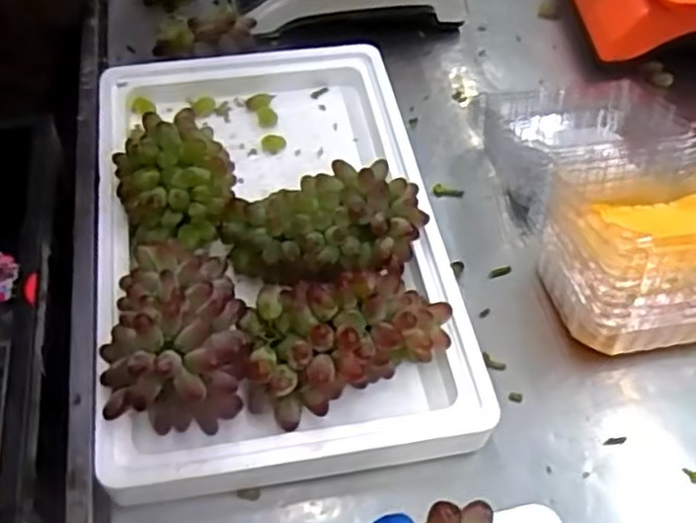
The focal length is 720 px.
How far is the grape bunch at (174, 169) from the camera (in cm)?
63.8
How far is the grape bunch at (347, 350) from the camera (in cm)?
56.0
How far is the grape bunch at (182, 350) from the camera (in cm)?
53.8
